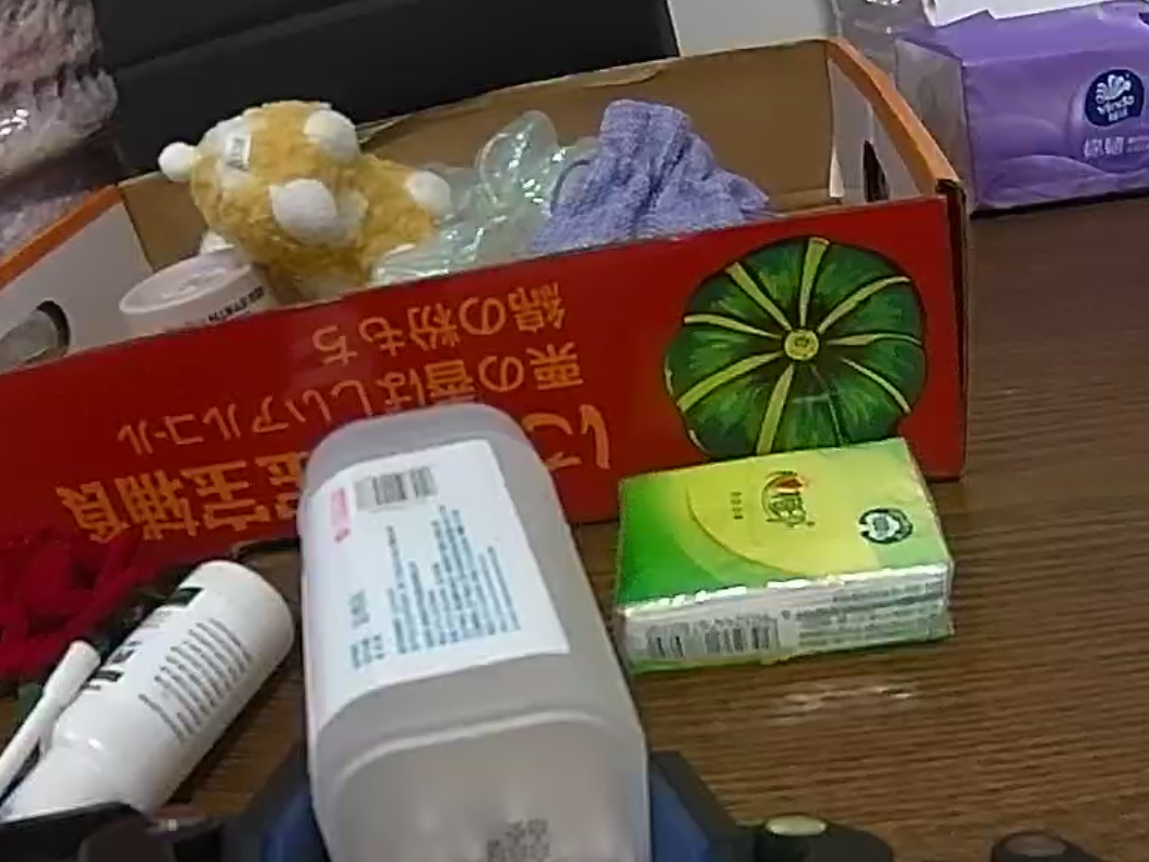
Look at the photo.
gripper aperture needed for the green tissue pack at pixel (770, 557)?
2.6 inches wide.
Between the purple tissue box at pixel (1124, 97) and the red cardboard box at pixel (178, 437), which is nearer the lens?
The red cardboard box, it seems.
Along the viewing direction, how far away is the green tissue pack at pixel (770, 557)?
It's roughly 8.2 inches from the lens.
